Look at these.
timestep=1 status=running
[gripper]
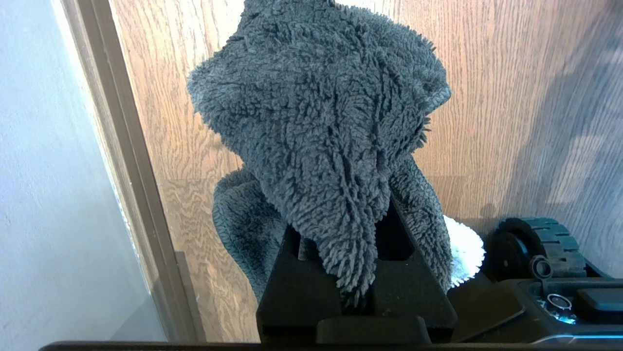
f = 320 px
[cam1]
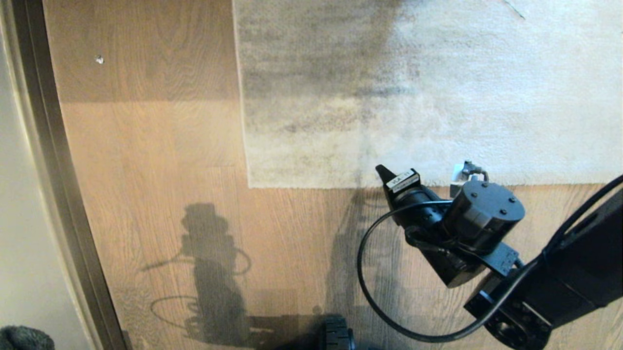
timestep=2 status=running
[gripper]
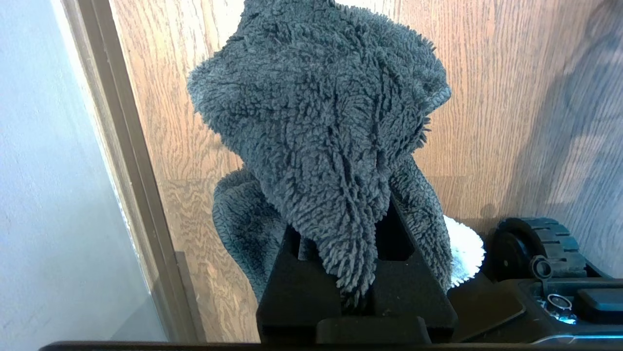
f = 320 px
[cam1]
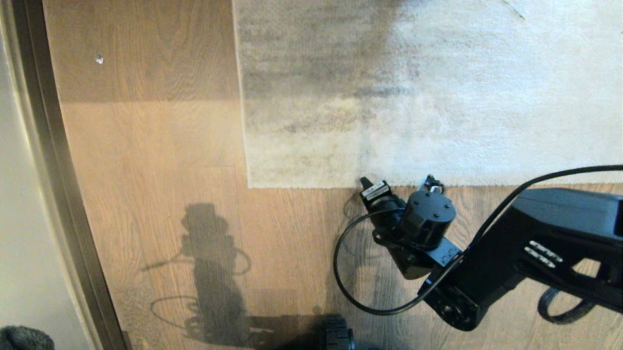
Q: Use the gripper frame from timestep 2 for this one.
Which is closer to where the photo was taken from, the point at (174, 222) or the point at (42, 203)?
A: The point at (42, 203) is closer to the camera.
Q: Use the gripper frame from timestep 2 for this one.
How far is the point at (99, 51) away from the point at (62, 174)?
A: Roughly 15.4 cm in a straight line.
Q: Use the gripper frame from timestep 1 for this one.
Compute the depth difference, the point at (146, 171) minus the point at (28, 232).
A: Something like 18.1 cm.
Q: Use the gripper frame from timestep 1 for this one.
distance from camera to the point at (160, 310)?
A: The point at (160, 310) sits about 54.7 cm away.
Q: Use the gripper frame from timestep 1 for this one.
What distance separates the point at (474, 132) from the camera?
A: The camera is 48.1 cm from the point at (474, 132).
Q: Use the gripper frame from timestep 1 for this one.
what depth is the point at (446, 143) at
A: Depth: 48.9 cm.
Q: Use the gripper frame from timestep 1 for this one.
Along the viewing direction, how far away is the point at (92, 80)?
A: The depth is 37.8 cm.
